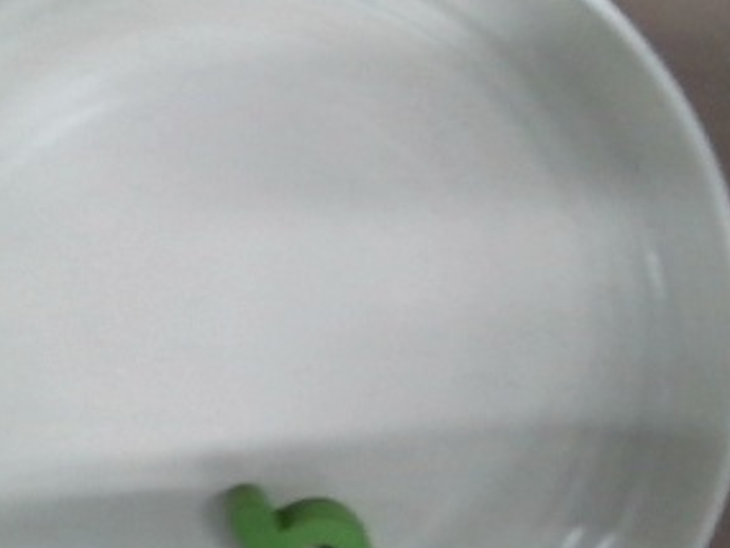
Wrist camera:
Operator: Kindly provide the distance between the beige plate seen at column 213, row 165 and the spot at column 395, row 459. I need it in cm. Answer in JSON.
Robot: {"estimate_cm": 7.3}
Operator: Kindly provide the distance between the spot at column 160, row 482 and the spot at column 300, row 346. I need it in cm. Answer in JSON.
Robot: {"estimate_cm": 4.2}
Operator: Kindly provide the distance between the spot at column 426, row 510 and the spot at column 252, row 177. I need it in cm. Answer in JSON.
Robot: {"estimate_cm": 8.1}
Operator: Kindly provide the distance between the spot at column 559, row 62 and the spot at column 318, row 224. I need it in cm. Answer in JSON.
Robot: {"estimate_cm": 5.3}
Operator: how far away is the spot at column 300, row 346 from the camera in this shot
I need it in cm. Answer in JSON.
Robot: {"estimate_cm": 20.0}
Operator: What's the depth to the beige plate seen at column 213, row 165 (cm)? Answer in JSON.
Robot: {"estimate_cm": 18.7}
Operator: Estimate the camera's range to the spot at column 559, row 62. I need it in cm. Answer in JSON.
Robot: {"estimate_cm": 17.7}
